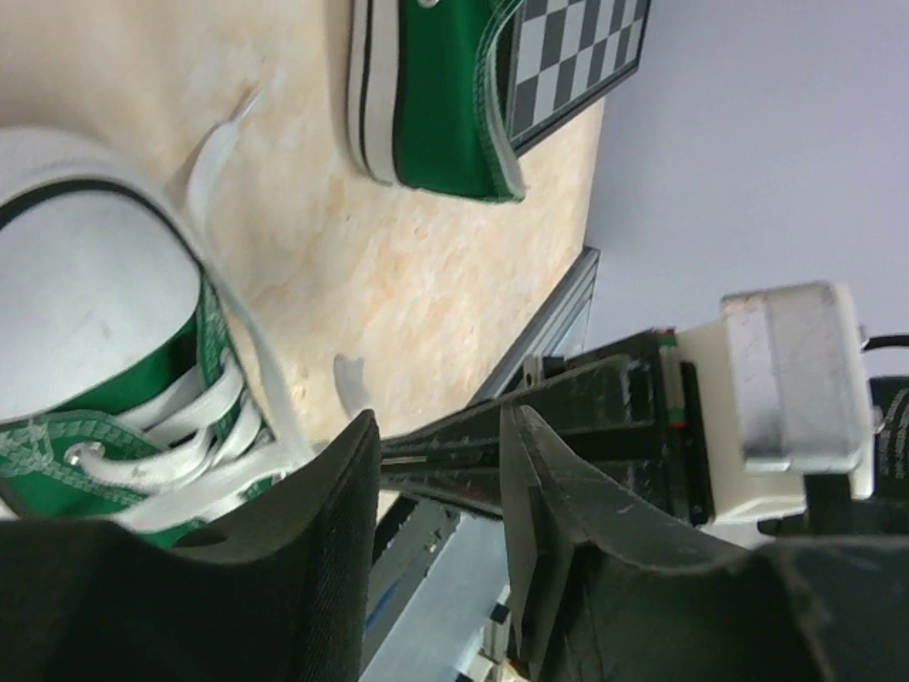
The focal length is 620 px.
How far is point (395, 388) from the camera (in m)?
0.43
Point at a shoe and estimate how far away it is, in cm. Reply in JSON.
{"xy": [431, 145], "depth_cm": 27.5}
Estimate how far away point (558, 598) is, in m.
0.08
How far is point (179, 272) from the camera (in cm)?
17.8
